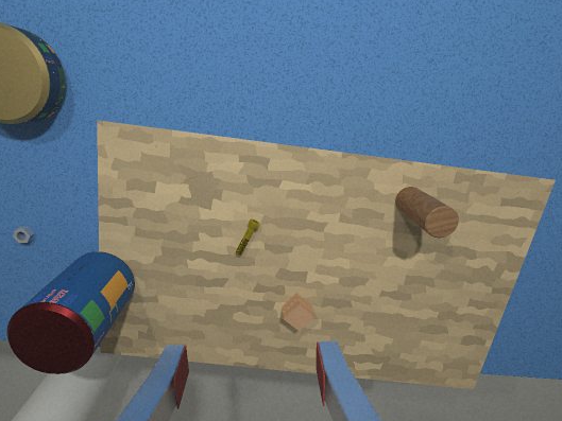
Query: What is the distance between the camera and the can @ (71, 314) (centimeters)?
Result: Roughly 28.5 centimeters
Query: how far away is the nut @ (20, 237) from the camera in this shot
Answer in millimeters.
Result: Roughly 370 millimeters
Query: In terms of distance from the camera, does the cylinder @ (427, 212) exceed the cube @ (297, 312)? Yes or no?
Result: No
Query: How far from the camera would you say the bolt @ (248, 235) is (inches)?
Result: Roughly 14.8 inches
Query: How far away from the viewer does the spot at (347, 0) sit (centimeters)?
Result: Roughly 32.2 centimeters
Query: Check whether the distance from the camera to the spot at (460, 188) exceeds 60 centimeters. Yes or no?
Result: No
